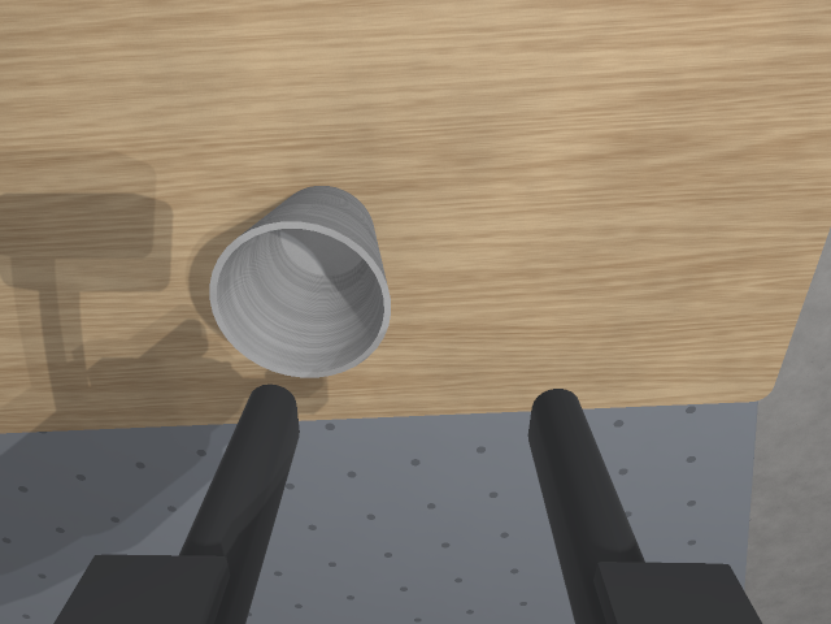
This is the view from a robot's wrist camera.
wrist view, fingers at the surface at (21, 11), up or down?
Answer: It has to go up to point at the surface at (21, 11).
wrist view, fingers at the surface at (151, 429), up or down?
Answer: It has to go down to point at the surface at (151, 429).
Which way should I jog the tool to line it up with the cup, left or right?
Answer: Looks like left.
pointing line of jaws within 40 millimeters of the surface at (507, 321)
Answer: no
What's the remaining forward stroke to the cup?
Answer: 157 millimeters more.
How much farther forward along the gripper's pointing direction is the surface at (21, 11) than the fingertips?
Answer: Around 166 millimeters forward.
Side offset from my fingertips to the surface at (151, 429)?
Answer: Maybe 182 millimeters to the left.
